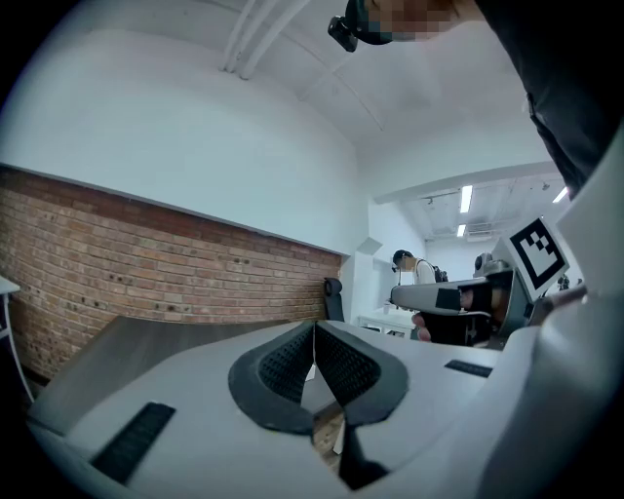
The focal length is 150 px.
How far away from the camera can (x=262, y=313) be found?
1026 millimetres

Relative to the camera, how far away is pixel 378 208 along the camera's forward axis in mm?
1827

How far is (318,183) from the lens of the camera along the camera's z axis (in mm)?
1400

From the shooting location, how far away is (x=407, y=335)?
1055 millimetres

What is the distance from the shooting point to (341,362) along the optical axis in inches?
2.96

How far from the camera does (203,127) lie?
2.284ft

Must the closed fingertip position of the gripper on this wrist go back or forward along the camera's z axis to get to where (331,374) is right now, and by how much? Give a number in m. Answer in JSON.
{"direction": "back", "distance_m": 0.030}

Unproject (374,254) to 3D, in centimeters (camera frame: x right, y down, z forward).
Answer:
(88.3, 13.6, 203.3)

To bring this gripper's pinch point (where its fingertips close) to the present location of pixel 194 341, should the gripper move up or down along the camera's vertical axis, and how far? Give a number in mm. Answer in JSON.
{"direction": "down", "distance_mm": 417}

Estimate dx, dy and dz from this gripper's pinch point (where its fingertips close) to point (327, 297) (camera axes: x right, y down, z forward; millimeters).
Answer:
(98, 368, 1029)

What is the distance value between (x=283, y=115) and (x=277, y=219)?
44.63 inches

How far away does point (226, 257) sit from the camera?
0.908 meters

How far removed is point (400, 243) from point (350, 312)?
7.411 ft

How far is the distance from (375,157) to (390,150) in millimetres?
226

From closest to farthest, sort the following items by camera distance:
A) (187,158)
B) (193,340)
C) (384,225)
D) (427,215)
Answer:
1. (193,340)
2. (187,158)
3. (384,225)
4. (427,215)

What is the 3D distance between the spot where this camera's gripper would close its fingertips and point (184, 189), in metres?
0.988

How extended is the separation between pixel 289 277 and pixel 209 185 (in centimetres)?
90.3

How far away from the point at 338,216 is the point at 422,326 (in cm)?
147.9

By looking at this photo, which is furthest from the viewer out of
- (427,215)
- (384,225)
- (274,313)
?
(427,215)

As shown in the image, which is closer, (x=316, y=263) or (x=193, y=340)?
(x=193, y=340)

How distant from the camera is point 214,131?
2.459 feet

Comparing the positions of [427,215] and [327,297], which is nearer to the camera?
[327,297]

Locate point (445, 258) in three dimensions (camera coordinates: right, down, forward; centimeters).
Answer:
(524.1, 53.4, 471.4)

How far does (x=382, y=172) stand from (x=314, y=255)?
1.361 meters

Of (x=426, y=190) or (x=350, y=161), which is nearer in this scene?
(x=426, y=190)

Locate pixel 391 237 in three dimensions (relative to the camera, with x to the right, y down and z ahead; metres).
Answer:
(1.481, -0.156, 2.613)

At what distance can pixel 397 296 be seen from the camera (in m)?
0.140
